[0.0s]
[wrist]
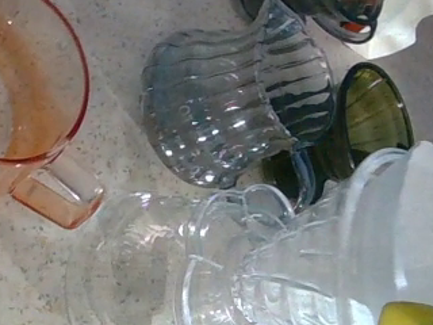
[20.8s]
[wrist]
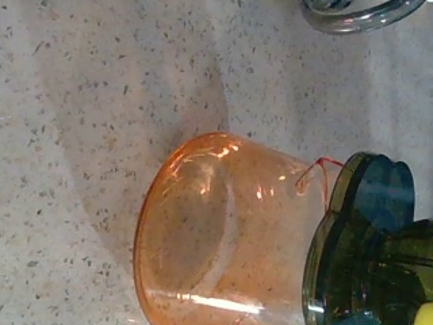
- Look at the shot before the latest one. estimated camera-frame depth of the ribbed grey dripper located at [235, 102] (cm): 29.9
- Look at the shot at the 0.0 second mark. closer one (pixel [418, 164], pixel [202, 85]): pixel [418, 164]
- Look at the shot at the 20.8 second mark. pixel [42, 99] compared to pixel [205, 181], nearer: pixel [42, 99]
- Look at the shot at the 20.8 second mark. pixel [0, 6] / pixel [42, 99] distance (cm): 3.7
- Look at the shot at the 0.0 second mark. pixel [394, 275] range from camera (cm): 16.3
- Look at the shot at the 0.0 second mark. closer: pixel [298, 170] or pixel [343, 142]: pixel [298, 170]
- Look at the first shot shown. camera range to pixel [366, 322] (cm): 16.3
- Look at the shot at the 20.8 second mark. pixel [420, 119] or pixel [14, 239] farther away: pixel [420, 119]
